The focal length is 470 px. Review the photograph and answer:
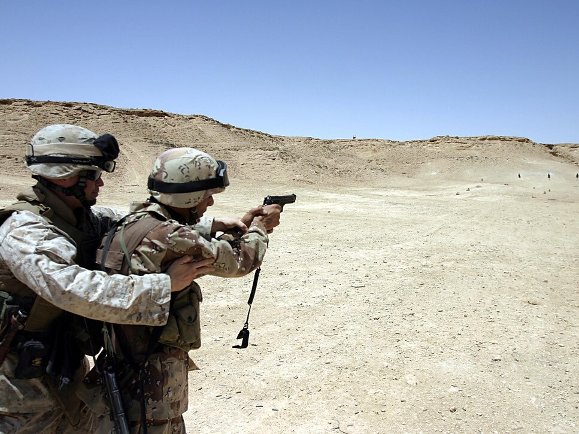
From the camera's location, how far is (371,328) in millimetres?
4858

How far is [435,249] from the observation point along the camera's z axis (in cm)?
847

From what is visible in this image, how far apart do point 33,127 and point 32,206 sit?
28914 millimetres

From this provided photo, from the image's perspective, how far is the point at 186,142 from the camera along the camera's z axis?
2939cm

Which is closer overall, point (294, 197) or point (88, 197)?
point (88, 197)

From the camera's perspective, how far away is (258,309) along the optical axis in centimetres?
542

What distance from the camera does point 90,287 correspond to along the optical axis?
1.66 meters

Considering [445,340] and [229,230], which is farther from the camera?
[445,340]

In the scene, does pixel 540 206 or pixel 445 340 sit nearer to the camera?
pixel 445 340

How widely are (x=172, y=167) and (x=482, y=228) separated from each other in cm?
1025

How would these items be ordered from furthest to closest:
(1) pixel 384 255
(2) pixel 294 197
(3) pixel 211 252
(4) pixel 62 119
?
(4) pixel 62 119 > (1) pixel 384 255 > (2) pixel 294 197 > (3) pixel 211 252

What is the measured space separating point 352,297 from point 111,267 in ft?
14.2

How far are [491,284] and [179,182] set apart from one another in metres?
5.55

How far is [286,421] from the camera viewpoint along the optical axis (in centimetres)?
329

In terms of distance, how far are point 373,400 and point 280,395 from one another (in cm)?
71

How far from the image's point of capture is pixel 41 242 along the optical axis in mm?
1732

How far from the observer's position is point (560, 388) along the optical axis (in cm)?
370

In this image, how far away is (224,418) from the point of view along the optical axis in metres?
3.31

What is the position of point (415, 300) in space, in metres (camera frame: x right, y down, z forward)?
(1.53, 1.02, 5.71)

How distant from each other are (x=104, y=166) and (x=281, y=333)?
3.06 m

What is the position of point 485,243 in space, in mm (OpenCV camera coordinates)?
(3824, 513, 9096)

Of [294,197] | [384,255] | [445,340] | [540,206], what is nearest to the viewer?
[294,197]

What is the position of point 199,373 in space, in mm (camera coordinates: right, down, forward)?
(-746, 1303, 3921)
